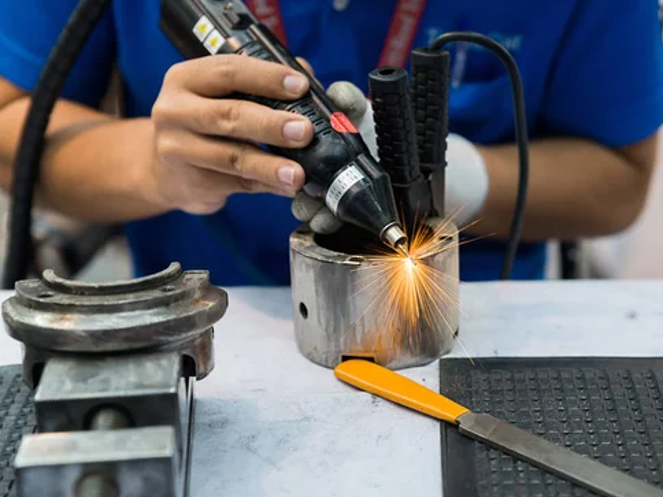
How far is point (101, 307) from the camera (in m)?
0.52
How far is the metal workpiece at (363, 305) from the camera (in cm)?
67.3
